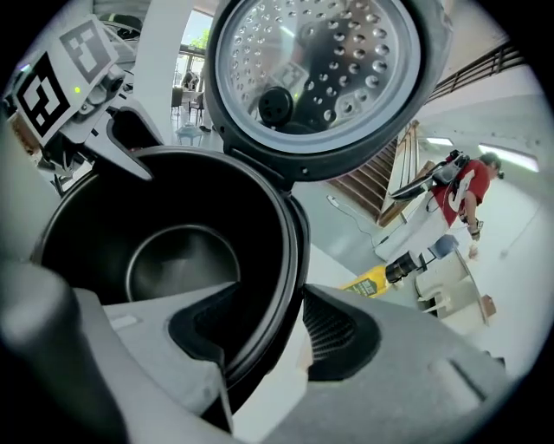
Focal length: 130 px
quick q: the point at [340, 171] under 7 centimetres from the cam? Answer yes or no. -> No.
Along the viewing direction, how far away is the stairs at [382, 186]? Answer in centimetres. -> 207.2
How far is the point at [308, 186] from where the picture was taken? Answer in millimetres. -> 1844
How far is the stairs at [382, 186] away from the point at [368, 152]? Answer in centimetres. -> 289.1
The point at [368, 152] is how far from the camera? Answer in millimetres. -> 92
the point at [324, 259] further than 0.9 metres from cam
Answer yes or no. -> No.
